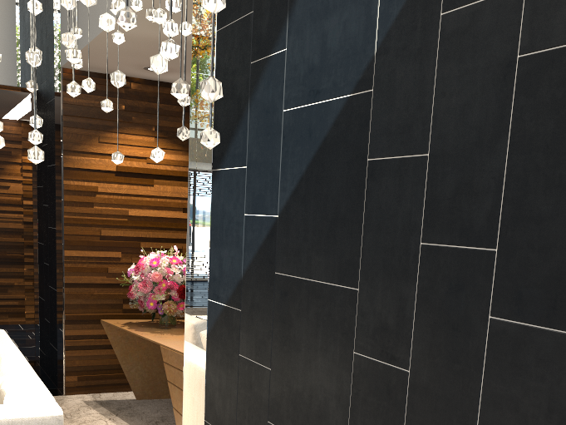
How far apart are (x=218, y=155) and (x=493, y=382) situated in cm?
183

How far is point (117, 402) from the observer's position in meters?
6.14

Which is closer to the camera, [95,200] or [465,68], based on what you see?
[465,68]

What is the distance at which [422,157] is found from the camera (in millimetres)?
1886

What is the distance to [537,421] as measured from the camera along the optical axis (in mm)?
1455

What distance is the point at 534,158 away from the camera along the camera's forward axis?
1.55 metres

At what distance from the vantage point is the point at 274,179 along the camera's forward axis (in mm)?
2643

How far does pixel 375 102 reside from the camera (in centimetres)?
210

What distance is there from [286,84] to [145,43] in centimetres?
294

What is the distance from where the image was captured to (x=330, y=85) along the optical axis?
7.64 feet

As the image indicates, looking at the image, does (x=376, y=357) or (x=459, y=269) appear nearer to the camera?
(x=459, y=269)

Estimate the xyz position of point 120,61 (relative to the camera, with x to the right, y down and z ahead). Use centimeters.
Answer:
(-126, -113, 593)

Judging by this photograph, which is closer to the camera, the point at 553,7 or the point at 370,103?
the point at 553,7

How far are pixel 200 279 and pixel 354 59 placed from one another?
4.66 feet

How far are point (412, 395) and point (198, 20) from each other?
2.15 m

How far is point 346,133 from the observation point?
7.30 feet

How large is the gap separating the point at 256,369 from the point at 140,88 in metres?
4.39

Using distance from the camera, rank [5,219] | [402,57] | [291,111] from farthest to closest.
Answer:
1. [5,219]
2. [291,111]
3. [402,57]

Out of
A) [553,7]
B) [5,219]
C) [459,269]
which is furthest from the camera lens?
[5,219]

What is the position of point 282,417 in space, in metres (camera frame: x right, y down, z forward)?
(0.00, 0.73, 2.50)

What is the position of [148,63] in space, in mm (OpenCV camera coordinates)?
(-1044, -1122, 5962)

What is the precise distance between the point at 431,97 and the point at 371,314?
0.60m

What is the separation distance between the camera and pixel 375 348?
2008 mm
